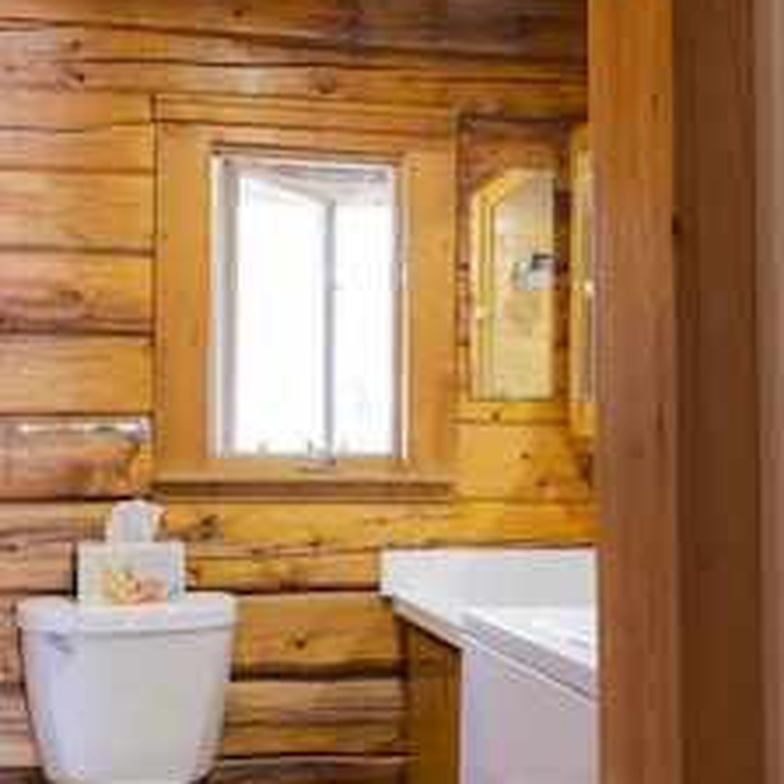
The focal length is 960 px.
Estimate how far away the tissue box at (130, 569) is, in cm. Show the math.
Edge pixels: (76, 573), (186, 572)
Actual size ~ 25.0 cm
Size in pixels = sqrt((186 - 76)**2 + (573 - 572)**2) = 110 px
Depth = focal length * actual size / size in pixels = 960 * 25.0 / 110 = 218.2 cm
